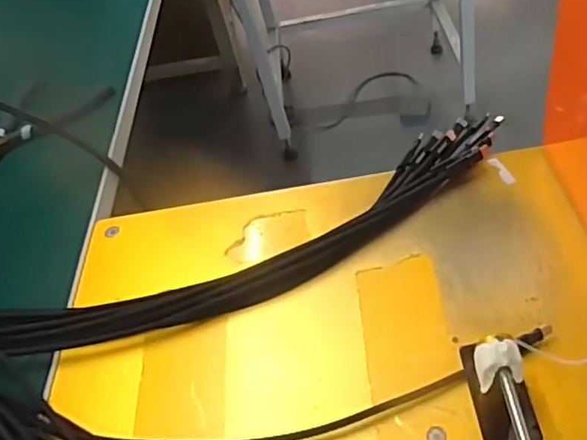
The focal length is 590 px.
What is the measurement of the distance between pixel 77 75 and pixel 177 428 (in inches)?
59.13

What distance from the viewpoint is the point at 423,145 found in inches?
17.29

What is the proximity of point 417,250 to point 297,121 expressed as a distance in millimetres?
1328

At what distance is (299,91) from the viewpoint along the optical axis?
1756 millimetres

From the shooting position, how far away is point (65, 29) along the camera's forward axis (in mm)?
1587

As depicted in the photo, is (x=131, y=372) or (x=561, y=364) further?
(x=131, y=372)

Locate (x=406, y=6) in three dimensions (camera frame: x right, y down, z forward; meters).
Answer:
(0.333, -0.633, 1.658)

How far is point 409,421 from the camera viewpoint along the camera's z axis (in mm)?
317

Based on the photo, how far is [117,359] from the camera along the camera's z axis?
38.0cm

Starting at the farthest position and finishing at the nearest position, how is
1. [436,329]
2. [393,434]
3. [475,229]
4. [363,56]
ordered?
[363,56]
[475,229]
[436,329]
[393,434]

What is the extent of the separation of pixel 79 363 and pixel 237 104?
1382 mm

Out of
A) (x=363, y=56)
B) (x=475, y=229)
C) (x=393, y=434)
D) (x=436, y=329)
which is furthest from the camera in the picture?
(x=363, y=56)

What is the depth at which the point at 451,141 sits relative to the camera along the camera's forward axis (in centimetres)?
43.2

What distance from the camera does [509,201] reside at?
39.5 centimetres

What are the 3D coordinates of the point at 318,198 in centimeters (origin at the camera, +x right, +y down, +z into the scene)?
(2.0, -1.7, 43.1)

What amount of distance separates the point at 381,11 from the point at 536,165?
1.398 m

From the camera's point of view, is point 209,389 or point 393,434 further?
point 209,389

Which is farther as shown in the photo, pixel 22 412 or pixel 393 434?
pixel 22 412

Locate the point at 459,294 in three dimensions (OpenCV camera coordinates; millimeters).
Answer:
(104, 46, 357)

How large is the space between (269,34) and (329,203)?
53.09 inches

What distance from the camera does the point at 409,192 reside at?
413 mm

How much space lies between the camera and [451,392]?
0.321 meters

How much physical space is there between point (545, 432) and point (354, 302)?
13.2 cm
